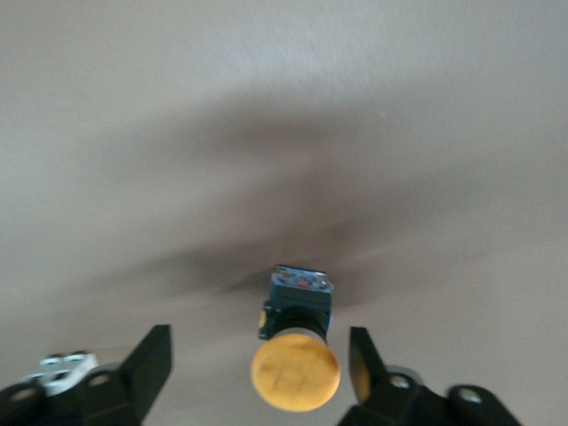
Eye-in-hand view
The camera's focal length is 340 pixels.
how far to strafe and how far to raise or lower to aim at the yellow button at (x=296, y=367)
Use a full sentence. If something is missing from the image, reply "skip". Before approaching the yellow button at (x=296, y=367), the arm must first move 1.5 centimeters to the right and 0.3 centimeters down.
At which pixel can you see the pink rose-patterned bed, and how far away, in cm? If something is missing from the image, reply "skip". skip
